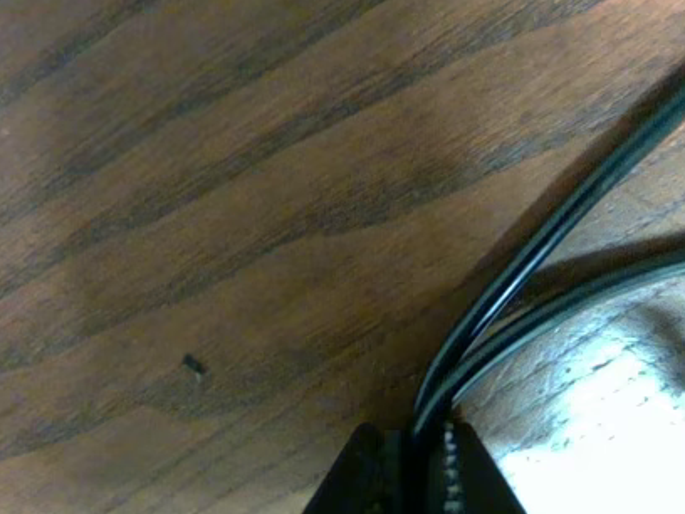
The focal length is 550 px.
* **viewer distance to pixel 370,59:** 0.082 meters
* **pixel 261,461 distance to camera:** 0.099 meters
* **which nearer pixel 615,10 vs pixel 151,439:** pixel 615,10
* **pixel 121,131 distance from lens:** 0.090 meters
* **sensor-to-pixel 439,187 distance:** 0.084 meters
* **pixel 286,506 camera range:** 0.101 meters
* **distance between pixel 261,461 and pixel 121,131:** 0.060 meters
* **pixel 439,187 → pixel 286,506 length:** 0.064 meters
